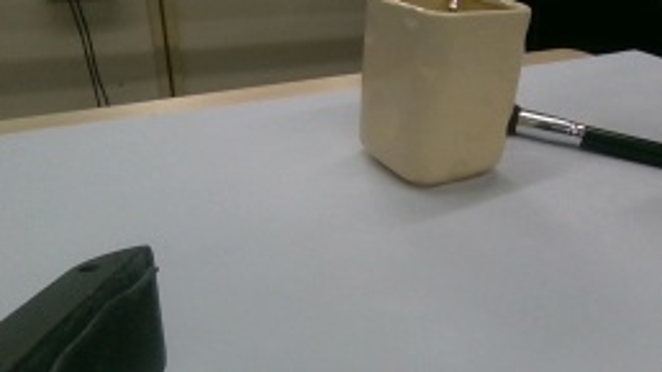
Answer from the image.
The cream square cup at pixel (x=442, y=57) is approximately 9.5 centimeters in width.
